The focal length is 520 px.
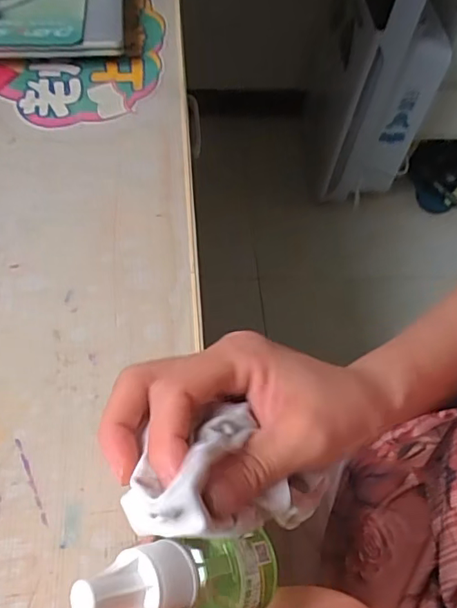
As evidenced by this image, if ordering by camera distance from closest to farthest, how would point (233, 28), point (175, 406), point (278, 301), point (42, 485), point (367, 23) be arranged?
point (175, 406)
point (42, 485)
point (367, 23)
point (278, 301)
point (233, 28)

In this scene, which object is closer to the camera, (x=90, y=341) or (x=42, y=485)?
(x=42, y=485)

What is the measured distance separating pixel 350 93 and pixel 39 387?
1.130m

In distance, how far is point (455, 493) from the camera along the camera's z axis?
0.893 feet

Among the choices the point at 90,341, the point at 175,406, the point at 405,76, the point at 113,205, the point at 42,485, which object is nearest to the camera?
the point at 175,406

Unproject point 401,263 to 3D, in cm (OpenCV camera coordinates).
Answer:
(44.0, -8.8, 145.2)

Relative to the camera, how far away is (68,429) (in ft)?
0.915

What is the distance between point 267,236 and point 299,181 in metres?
0.151

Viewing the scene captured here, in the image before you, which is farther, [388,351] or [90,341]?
[90,341]

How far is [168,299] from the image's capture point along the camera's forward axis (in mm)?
343

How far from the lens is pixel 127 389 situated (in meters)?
0.217

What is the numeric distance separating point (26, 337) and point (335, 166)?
1174mm

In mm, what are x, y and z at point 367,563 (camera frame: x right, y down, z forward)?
(98, 188, 359)

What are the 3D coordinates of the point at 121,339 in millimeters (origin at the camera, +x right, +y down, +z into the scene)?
(-69, 24, 320)

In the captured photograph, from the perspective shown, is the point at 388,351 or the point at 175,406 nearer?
the point at 175,406

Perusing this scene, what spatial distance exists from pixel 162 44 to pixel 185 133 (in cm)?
11.5

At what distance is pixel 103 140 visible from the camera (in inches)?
16.80

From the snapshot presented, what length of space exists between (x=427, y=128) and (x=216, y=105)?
0.511m

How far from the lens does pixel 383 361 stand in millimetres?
271

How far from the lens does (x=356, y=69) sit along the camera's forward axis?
3.916 feet

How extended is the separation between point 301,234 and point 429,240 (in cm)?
34.7

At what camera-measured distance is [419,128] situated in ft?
4.459

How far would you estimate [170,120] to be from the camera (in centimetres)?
44.8
